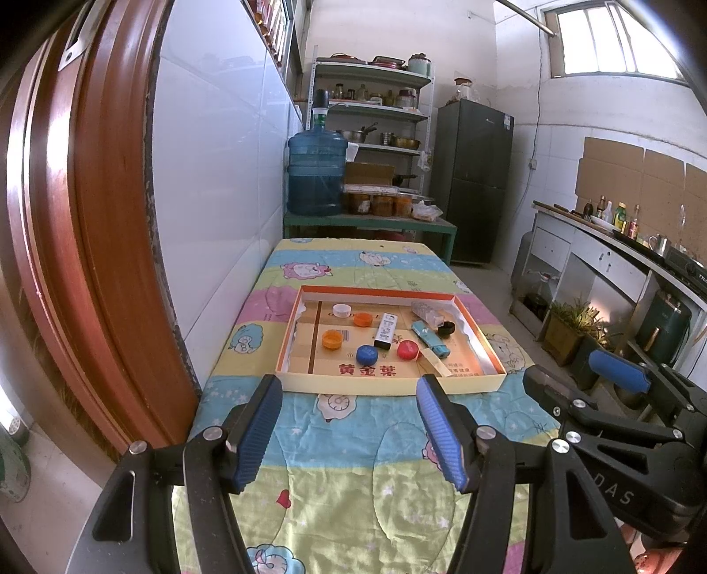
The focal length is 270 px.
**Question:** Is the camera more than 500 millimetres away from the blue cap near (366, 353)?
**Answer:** No

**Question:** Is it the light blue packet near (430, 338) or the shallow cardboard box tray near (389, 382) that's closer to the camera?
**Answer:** The shallow cardboard box tray

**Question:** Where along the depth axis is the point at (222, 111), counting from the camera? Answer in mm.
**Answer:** 285 millimetres

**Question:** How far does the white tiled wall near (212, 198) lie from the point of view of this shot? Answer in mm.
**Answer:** 320 millimetres

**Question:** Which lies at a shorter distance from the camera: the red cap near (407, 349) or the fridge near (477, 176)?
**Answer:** The red cap

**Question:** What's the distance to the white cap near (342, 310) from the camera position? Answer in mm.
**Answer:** 464 millimetres

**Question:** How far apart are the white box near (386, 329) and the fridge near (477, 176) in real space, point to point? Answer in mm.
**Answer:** 2112 millimetres

